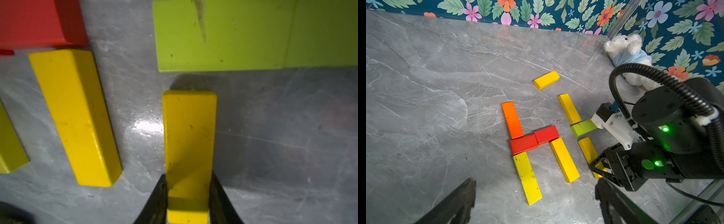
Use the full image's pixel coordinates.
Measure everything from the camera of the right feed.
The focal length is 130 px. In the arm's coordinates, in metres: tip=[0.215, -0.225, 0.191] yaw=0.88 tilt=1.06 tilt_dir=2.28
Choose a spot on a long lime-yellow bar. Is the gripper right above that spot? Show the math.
Long lime-yellow bar: at (527, 178)
Going straight down, the gripper lands at: (512, 192)
Gap right in the picture ~ 0.026 m
Gap up in the picture ~ 0.022 m
Picture right, in the arm's axes = (cos(yaw), sin(yaw)) = (cos(0.88), sin(0.88)) = (0.637, 0.771)
Picture up, in the arm's axes = (-sin(yaw), cos(yaw)) = (-0.771, 0.637)
Move = gap right * picture right + gap up * picture up = 0.026 * (0.637, 0.771) + 0.022 * (-0.771, 0.637) = (0.000, 0.034) m
Goal = tip + move = (0.215, -0.225) + (0.000, 0.034) = (0.215, -0.191) m
Length of the move = sqrt(0.000**2 + 0.034**2) = 0.034 m
Lined up (within 0.02 m)? 0.034 >= 0.02, so no
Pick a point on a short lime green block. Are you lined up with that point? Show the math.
Short lime green block: at (582, 127)
Going straight down, the gripper lands at: (512, 192)
Gap right in the picture ~ 0.175 m
Gap up in the picture ~ 0.142 m
Picture right, in the arm's axes = (cos(yaw), sin(yaw)) = (cos(0.88), sin(0.88)) = (0.637, 0.771)
Picture up, in the arm's axes = (-sin(yaw), cos(yaw)) = (-0.771, 0.637)
Move = gap right * picture right + gap up * picture up = 0.175 * (0.637, 0.771) + 0.142 * (-0.771, 0.637) = (0.002, 0.225) m
Goal = tip + move = (0.215, -0.225) + (0.002, 0.225) = (0.217, 0.000) m
Length of the move = sqrt(0.002**2 + 0.225**2) = 0.225 m
Lined up (within 0.02 m)? 0.225 >= 0.02, so no
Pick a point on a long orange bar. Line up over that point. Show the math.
Long orange bar: at (512, 120)
Going straight down, the gripper lands at: (512, 192)
Gap right in the picture ~ -0.016 m
Gap up in the picture ~ 0.136 m
Picture right, in the arm's axes = (cos(yaw), sin(yaw)) = (cos(0.88), sin(0.88)) = (0.637, 0.771)
Picture up, in the arm's axes = (-sin(yaw), cos(yaw)) = (-0.771, 0.637)
Move = gap right * picture right + gap up * picture up = -0.016 * (0.637, 0.771) + 0.136 * (-0.771, 0.637) = (-0.115, 0.074) m
Goal = tip + move = (0.215, -0.225) + (-0.115, 0.074) = (0.100, -0.151) m
Length of the move = sqrt((-0.115)**2 + 0.074**2) = 0.137 m
Already lined up (within 0.02 m)? 0.137 >= 0.02, so no
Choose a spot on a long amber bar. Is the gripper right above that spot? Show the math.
Long amber bar: at (564, 159)
Going straight down, the gripper lands at: (512, 192)
Gap right in the picture ~ 0.111 m
Gap up in the picture ~ 0.061 m
Picture right, in the arm's axes = (cos(yaw), sin(yaw)) = (cos(0.88), sin(0.88)) = (0.637, 0.771)
Picture up, in the arm's axes = (-sin(yaw), cos(yaw)) = (-0.771, 0.637)
Move = gap right * picture right + gap up * picture up = 0.111 * (0.637, 0.771) + 0.061 * (-0.771, 0.637) = (0.024, 0.124) m
Goal = tip + move = (0.215, -0.225) + (0.024, 0.124) = (0.239, -0.101) m
Length of the move = sqrt(0.024**2 + 0.124**2) = 0.126 m
Lined up (within 0.02 m)? 0.126 >= 0.02, so no
